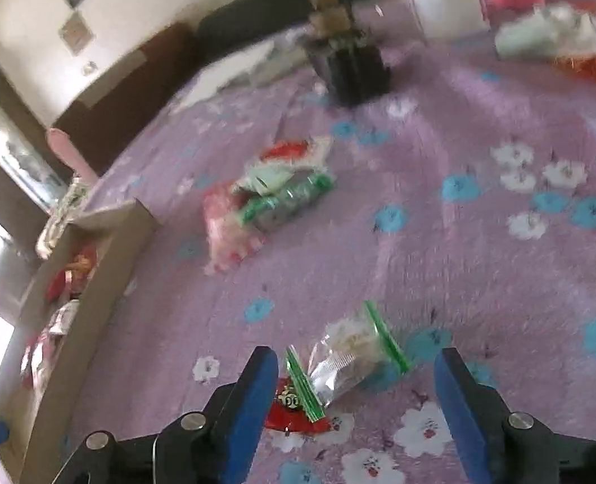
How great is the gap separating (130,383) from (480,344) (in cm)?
22.9

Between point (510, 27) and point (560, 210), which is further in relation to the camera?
point (510, 27)

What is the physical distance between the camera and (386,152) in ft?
0.78

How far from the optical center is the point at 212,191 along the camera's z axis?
0.31 m

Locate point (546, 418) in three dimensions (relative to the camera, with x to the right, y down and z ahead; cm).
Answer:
(9.4, 6.8, 9.5)

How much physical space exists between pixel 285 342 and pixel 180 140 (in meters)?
0.39

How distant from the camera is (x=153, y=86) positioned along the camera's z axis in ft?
4.88

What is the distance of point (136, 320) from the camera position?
0.26 metres

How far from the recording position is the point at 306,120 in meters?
0.32

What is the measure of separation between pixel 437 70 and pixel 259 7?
1.45 m

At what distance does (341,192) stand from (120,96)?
1545 millimetres

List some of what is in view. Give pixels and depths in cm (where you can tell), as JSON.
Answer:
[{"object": "clear green-edged snack packet", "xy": [351, 361]}, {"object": "purple flowered desk cloth", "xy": [540, 271], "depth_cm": 13.3}, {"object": "small red wrapped sweet", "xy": [295, 411], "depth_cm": 14.7}]

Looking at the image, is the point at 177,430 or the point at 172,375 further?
the point at 172,375

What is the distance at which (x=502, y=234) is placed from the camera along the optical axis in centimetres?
15.5

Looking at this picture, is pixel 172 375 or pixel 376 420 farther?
pixel 172 375

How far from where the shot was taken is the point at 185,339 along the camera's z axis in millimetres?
217

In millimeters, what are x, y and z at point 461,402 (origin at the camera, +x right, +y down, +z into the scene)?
(45, 46, 83)

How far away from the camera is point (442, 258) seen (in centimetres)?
16.5
